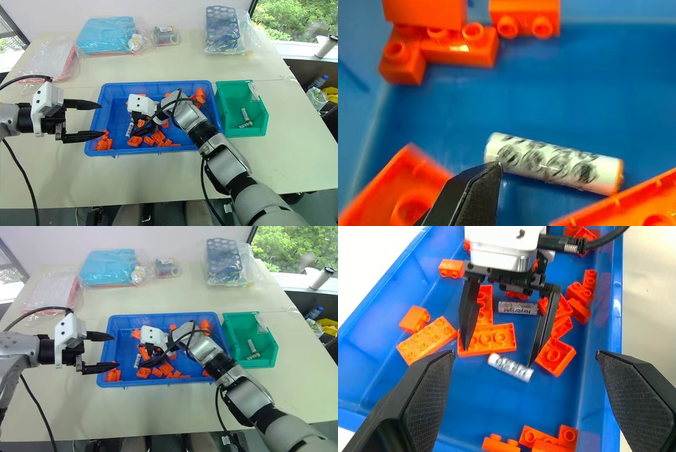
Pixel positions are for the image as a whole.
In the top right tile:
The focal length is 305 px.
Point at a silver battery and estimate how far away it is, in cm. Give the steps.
Location: (552, 164)
Edge pixels: (485, 149), (621, 178)
Size in the image = √((621 - 485)² + (178 - 149)²) = 139 px
Actual size ≈ 5.0 cm
Depth = focal length · actual size / size in the image = 305 · 5.0 / 139 = 11.0 cm
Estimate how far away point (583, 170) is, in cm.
10.6
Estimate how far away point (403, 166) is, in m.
0.097
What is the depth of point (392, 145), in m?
0.123
